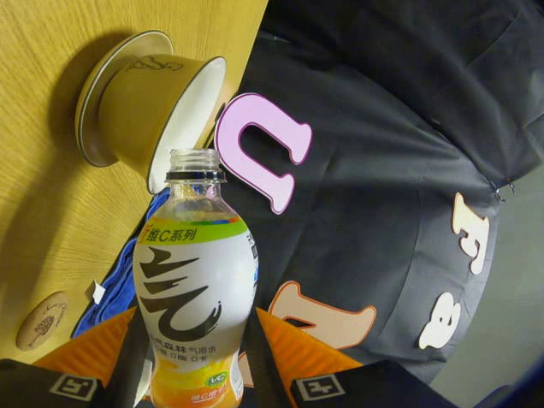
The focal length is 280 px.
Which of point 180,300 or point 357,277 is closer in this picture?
point 180,300

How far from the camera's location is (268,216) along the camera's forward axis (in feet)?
2.36

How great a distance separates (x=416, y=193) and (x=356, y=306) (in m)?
0.46

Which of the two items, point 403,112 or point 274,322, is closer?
point 274,322

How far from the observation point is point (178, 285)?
0.322 ft

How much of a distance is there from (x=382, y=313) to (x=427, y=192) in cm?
47.5

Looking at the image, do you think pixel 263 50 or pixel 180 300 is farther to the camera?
pixel 263 50

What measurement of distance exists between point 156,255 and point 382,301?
2.686 ft

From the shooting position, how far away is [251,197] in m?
0.72

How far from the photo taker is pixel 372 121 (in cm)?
79.7

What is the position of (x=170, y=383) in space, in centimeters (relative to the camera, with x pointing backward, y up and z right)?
(-10.8, -11.0, -4.4)

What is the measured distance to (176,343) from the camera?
10.2 cm

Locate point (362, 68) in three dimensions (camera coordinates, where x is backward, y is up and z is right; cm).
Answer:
(-72.4, 45.4, 30.9)

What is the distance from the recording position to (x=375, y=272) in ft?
2.48

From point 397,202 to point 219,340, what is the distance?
33.14 inches

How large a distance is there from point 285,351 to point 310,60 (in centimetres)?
82.5

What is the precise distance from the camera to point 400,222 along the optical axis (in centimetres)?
80.9

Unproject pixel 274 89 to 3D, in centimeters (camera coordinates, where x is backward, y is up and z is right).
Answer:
(-73.4, 37.2, 2.2)

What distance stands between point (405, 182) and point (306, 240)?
433 millimetres

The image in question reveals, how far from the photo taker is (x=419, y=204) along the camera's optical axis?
33.02 inches

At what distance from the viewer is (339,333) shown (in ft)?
2.19
